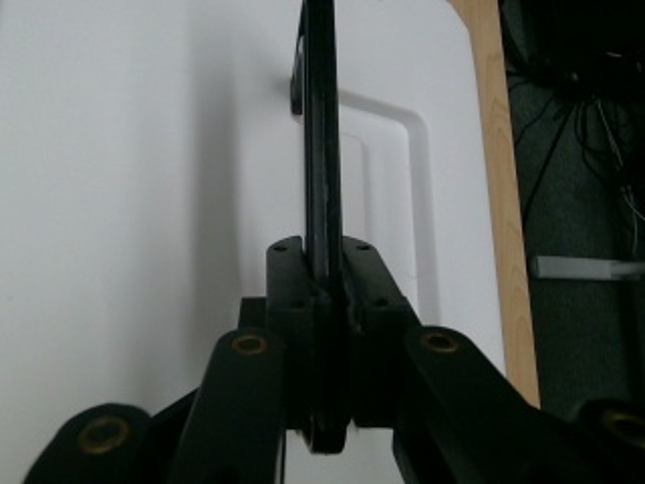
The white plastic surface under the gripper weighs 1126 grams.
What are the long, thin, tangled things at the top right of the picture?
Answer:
They are cables.
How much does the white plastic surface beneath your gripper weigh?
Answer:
It weighs 1126 grams.
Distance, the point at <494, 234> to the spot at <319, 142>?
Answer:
351 mm
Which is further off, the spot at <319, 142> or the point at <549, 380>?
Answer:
the point at <549, 380>
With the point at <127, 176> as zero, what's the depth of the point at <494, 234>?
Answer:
146 mm
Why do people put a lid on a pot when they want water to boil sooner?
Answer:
The lid keeps heat and steam in, so the water heats up faster.
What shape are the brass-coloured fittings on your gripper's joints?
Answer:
round, like rings
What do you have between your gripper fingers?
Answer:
a thin, flat black object
